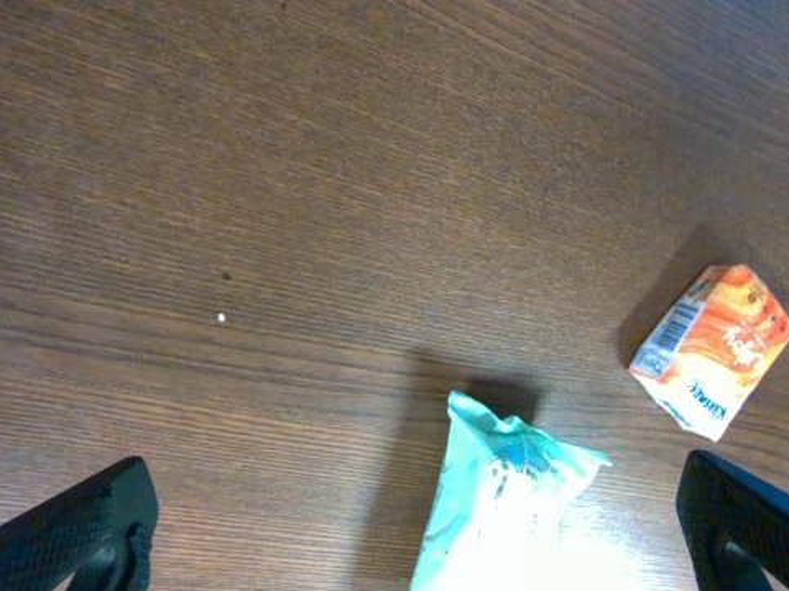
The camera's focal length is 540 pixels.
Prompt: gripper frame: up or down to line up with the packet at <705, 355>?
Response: It's down in the gripper's frame.

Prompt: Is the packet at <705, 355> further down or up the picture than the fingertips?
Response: The packet at <705, 355> is further up in the picture.

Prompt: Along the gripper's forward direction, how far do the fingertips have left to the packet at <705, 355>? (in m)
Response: I'd say 0.147 m.

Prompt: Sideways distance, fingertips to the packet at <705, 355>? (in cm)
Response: Estimate: 13.8 cm to the right.

